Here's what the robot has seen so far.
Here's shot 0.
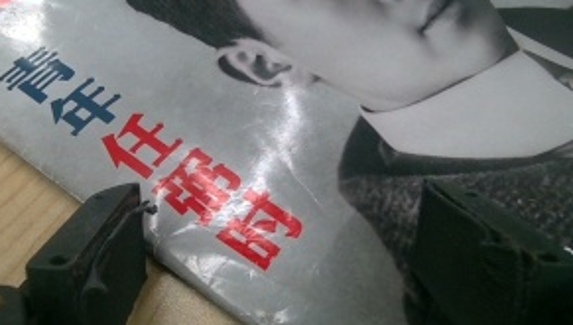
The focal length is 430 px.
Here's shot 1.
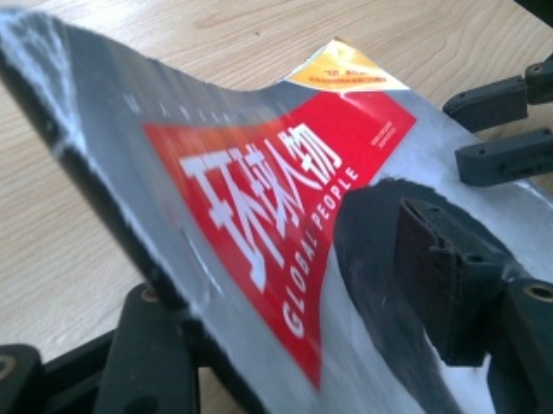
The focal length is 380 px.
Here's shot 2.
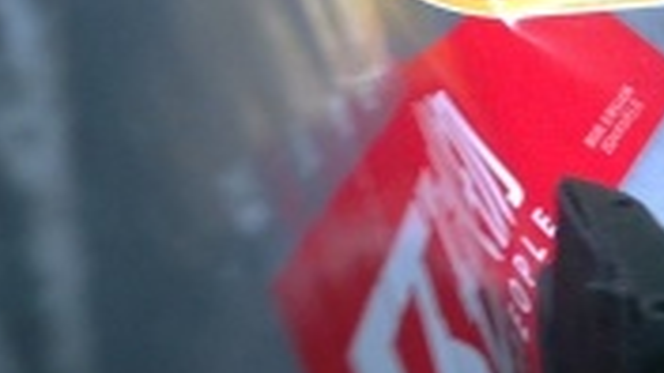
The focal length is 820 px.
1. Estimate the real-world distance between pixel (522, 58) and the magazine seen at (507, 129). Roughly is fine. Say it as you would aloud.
Two centimetres.
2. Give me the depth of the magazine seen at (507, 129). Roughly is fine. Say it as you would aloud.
Seventeen centimetres.
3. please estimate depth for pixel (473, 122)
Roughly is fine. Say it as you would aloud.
Seventeen centimetres.
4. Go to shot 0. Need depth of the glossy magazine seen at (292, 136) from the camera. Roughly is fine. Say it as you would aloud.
Twelve centimetres.
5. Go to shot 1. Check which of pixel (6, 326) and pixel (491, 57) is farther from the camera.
Pixel (491, 57).
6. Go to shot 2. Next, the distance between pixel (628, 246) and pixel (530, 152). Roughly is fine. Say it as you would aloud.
Eight centimetres.
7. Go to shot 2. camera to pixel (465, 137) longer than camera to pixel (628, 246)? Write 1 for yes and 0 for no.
1
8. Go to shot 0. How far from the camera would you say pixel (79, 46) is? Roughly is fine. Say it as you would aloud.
Thirteen centimetres.
